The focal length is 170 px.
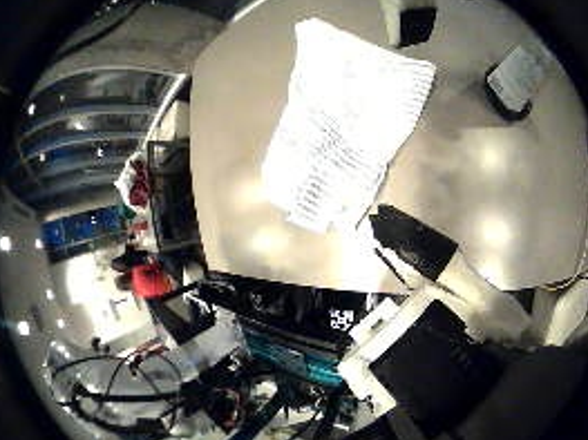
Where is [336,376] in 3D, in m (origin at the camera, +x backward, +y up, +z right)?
(-0.255, -0.322, 0.084)

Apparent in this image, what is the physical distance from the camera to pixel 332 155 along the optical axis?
0.248 meters

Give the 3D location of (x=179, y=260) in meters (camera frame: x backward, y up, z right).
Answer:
(-1.763, -0.452, -1.365)

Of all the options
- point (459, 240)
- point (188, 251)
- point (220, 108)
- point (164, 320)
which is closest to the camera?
point (459, 240)

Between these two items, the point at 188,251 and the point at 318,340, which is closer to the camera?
the point at 318,340

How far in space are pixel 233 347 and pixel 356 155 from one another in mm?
559

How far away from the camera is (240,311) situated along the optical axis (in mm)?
425

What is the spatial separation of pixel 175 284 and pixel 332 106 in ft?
7.329

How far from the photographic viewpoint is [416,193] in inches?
8.32

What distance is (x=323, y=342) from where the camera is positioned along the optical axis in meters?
0.269

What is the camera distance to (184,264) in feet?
5.865

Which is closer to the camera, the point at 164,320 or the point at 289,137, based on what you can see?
the point at 289,137

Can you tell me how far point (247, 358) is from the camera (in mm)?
434

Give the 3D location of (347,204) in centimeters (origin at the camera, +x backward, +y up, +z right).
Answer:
(-24.5, 2.4, 8.0)

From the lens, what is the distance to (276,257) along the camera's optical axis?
0.373 meters

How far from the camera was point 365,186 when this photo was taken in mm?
229

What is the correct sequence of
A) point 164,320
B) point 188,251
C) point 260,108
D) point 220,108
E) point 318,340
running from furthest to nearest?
point 188,251
point 164,320
point 220,108
point 260,108
point 318,340

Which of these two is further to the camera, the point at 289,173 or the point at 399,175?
the point at 289,173

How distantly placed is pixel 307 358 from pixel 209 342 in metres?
0.283

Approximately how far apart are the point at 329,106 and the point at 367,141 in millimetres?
91

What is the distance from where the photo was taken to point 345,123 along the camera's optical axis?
24.0cm

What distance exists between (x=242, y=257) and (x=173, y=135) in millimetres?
1851

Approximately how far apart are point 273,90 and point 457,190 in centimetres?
40.3
